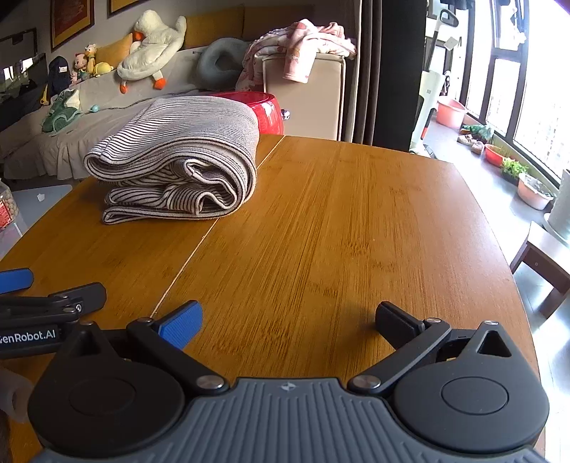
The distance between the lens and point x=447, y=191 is 27 cm.
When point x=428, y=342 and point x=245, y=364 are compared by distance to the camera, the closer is point x=428, y=342.
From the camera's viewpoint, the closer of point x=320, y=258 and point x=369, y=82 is point x=320, y=258.
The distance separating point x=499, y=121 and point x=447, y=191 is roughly 308 cm.
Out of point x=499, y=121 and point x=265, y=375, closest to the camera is point x=265, y=375.
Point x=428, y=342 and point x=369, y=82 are 98 cm apart.
